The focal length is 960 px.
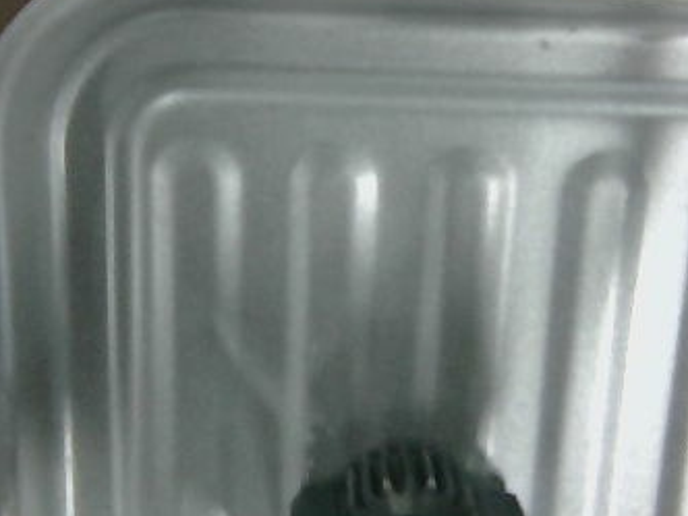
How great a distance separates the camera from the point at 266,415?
15.1 cm

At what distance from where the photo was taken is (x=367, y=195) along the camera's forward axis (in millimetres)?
142

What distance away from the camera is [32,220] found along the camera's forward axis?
0.139m

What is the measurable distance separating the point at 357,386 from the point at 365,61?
50 mm

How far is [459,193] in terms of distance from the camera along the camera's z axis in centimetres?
14.2

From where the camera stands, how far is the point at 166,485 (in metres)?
0.154

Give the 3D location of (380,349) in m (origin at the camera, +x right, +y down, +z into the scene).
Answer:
(0.006, 0.014, 0.149)

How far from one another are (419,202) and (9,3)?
0.214 ft

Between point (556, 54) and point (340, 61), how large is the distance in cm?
3.1

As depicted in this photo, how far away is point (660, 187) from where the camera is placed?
14.2cm

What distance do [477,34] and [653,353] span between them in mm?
56

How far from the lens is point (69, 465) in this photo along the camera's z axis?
0.497 feet

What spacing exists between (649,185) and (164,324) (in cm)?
7.5

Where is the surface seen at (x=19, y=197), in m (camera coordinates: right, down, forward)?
(-0.046, -0.009, 0.137)

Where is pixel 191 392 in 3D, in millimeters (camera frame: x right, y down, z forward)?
(-23, 21, 149)

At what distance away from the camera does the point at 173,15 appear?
13.2 centimetres

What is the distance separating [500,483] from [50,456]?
7.1 centimetres

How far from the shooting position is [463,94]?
137mm
